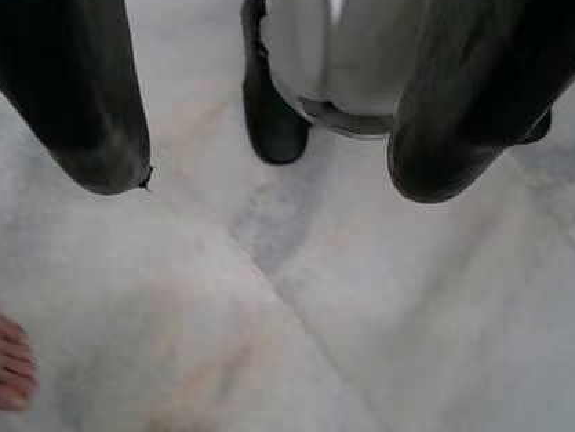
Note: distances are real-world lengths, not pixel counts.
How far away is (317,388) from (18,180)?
1.351 feet

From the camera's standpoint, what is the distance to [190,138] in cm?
62.7

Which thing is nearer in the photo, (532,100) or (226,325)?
(532,100)

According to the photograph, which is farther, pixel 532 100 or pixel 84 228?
pixel 84 228

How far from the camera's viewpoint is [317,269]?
639 mm

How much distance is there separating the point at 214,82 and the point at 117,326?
29.7cm

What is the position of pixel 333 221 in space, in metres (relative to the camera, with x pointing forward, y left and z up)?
(0.642, -0.052, -0.007)

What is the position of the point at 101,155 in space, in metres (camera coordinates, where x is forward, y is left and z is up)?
(0.083, 0.028, 0.009)

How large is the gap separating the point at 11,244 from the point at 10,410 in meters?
0.17

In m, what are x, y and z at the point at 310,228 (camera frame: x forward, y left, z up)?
(0.638, -0.027, -0.015)

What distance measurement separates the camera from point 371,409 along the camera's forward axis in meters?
0.65

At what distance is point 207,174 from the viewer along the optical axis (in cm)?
62.8

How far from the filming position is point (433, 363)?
66.2cm

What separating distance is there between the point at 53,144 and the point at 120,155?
0.01 meters

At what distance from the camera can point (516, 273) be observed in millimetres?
679

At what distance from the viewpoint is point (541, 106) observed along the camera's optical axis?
7.5cm

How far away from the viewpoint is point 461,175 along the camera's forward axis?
0.304ft

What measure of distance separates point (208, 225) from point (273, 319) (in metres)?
0.13

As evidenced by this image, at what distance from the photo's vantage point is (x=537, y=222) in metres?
0.68

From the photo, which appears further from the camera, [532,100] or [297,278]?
[297,278]
